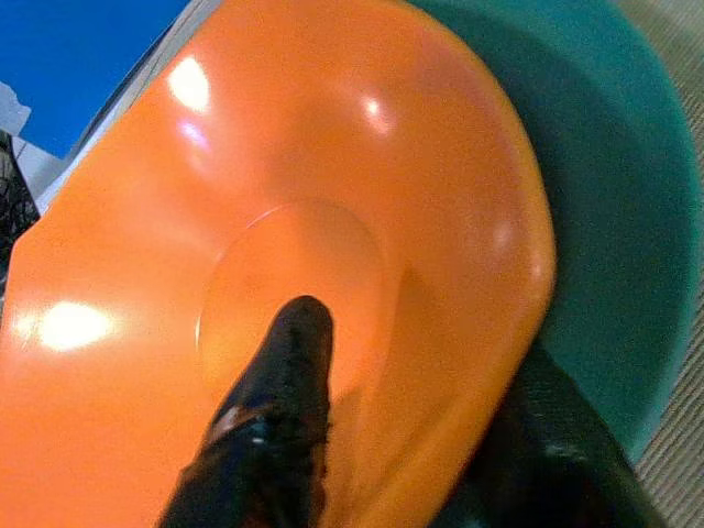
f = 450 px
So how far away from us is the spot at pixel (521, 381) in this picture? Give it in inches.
approx. 2.5 inches
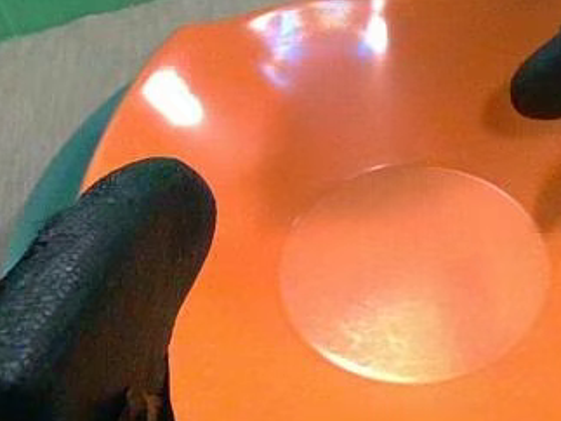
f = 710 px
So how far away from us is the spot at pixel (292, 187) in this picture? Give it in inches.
approx. 10.5 inches
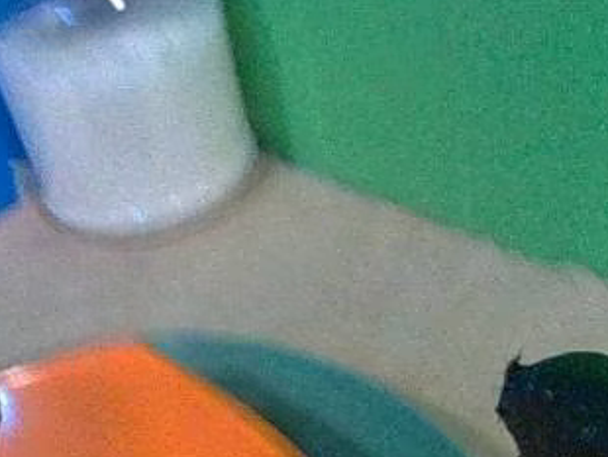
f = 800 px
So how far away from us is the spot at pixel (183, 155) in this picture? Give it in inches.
approx. 14.2 inches
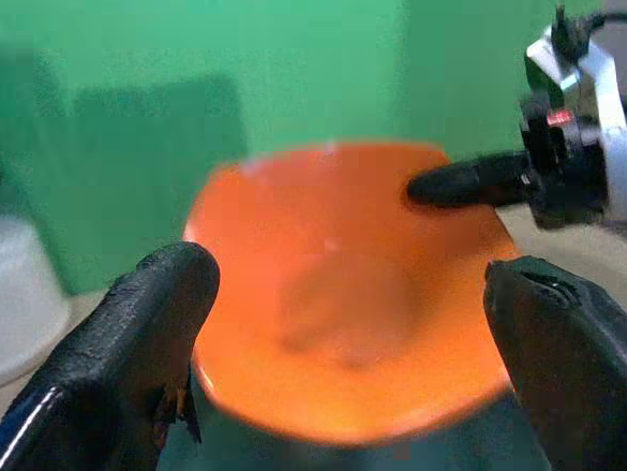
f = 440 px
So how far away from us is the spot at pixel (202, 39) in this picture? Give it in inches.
approx. 13.5 inches
